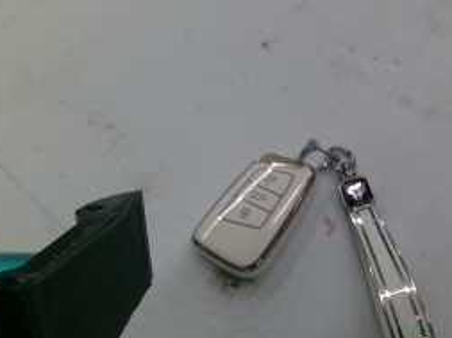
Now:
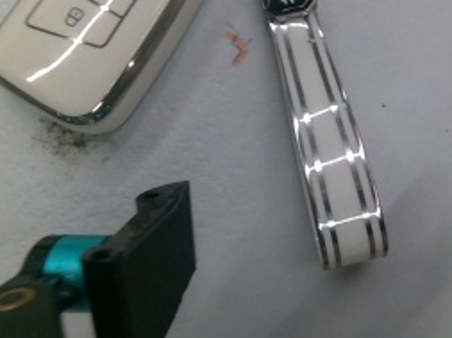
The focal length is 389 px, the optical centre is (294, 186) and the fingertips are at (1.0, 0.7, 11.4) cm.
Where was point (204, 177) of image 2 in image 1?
[312, 305]
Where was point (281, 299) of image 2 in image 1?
out of view
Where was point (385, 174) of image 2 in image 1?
[429, 302]
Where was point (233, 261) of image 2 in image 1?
out of view
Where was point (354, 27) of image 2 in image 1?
[399, 213]
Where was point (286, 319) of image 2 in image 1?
out of view
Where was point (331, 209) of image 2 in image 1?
[398, 319]
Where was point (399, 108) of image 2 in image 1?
[433, 258]
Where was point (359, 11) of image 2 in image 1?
[401, 203]
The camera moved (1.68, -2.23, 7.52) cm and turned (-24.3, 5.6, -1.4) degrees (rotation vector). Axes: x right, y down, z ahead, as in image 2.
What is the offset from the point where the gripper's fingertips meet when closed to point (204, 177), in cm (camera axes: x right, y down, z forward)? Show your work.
Match in image 1: (312, 305)
Lens distortion: small
Without the rotation = (312, 305) rotated by (24.3, -5.6, 1.4) degrees = (273, 136)
Shift in x = 273 - 204 = 69 px
Pixels from centre = 273 - 294 = -21 px
Depth = (focal length * move right - pixels from centre * move ahead) / shift = (389 * 1.68 - (-21) * 7.52) / 69 = (653.52 - (-157.92)) / 69 = 811.44 / 69 = 11.8 cm
Right of the camera = (x - centre x) * depth / focal length = (204 - 294) * 11.8 / 389 = -2.7 cm
Down from the camera = (y - centre y) * depth / focal length = (177 - 186) * 11.8 / 389 = -0.3 cm
From the fingertips = (right, down, depth) - fingertips = (-2.7, -0.3, 11.8) - (1.0, 0.7, 11.4) = (-3.7, -1.0, 0.4) cm
Would closing now pinch that exact spot? maybe
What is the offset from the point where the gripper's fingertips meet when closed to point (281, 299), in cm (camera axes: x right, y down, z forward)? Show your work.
Match in image 1: out of view, so can't triangulate
Estimated depth: about 11.9 cm
Right of the camera = (x - centre x) * depth / focal length = (281 - 294) * 11.9 / 389 = -0.4 cm
Down from the camera = (y - centre y) * depth / focal length = (299 - 186) * 11.9 / 389 = 3.5 cm
From the fingertips = (right, down, depth) - fingertips = (-0.4, 3.5, 11.9) - (1.0, 0.7, 11.4) = (-1.4, 2.8, 0.5) cm
Would closing now pinch that exact spot? no
